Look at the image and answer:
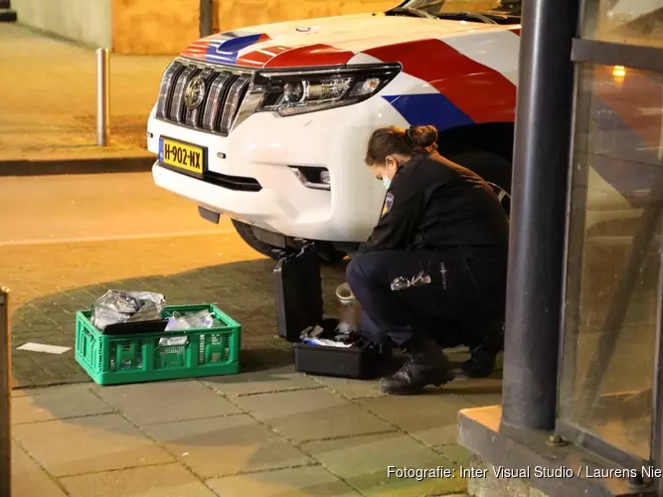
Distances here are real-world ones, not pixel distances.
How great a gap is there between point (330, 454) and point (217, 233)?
22.6 feet

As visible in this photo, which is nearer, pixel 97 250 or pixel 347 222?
pixel 347 222

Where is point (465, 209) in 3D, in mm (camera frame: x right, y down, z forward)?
(588, -172, 9103)

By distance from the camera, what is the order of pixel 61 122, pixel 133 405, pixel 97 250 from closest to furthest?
pixel 133 405, pixel 97 250, pixel 61 122

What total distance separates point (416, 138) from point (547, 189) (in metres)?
2.62

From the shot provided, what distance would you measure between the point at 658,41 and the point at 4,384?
2.18m

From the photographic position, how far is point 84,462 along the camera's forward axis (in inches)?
300

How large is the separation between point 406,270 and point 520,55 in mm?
2384

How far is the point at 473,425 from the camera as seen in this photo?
7.06 meters

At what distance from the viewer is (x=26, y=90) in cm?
2535

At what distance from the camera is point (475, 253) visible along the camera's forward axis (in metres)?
9.11

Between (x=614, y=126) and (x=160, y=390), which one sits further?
(x=160, y=390)

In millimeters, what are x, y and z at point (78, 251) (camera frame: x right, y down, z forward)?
(-1637, 22, 13420)

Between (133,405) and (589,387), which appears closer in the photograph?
(589,387)

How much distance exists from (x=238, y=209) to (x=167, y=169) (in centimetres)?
111

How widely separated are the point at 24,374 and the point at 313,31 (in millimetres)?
3126

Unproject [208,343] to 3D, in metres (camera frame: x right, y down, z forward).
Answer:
(-0.55, 0.43, 9.34)

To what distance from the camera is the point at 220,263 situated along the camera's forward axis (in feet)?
42.9

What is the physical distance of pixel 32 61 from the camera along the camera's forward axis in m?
29.5

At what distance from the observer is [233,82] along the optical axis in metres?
11.1

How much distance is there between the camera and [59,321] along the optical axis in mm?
10766

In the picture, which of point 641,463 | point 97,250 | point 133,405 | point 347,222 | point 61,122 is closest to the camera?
point 641,463

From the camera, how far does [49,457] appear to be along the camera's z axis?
303 inches
